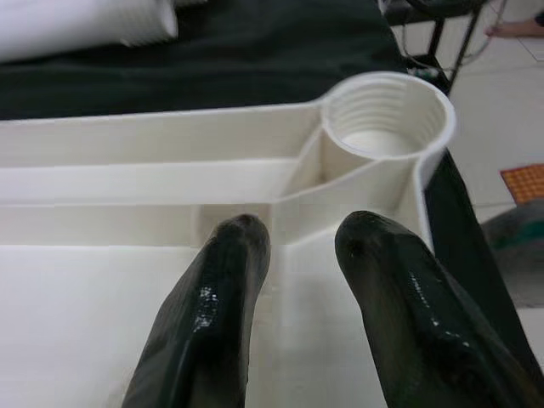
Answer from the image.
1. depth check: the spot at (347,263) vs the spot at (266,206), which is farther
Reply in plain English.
My answer is the spot at (266,206).
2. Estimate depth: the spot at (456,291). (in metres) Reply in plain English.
The spot at (456,291) sits about 0.062m away.
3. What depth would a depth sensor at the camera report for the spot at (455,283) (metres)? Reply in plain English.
It's about 0.064m away.
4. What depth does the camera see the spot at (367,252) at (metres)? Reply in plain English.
Somewhere near 0.078m.
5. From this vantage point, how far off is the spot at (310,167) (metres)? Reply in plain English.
The camera is 0.174m from the spot at (310,167).
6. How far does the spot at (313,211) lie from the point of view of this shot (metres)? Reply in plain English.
It's 0.150m away.
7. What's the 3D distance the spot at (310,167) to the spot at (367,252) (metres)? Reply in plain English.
Straight line: 0.101m.
